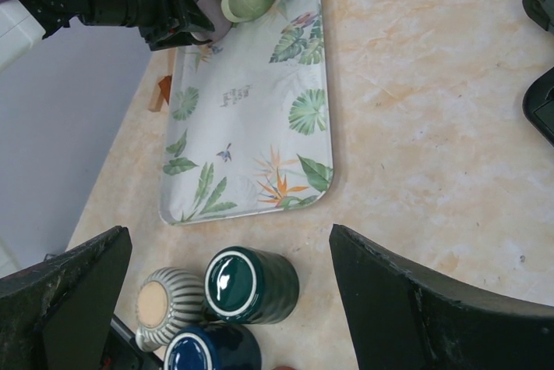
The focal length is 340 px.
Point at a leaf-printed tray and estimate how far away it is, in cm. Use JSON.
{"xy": [248, 159], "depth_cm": 51.0}
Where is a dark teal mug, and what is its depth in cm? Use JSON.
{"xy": [251, 279], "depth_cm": 35.5}
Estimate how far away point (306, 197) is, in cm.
43.9
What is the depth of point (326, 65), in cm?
48.8
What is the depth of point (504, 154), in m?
0.333
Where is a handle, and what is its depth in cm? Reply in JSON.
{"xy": [147, 346], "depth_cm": 45.0}
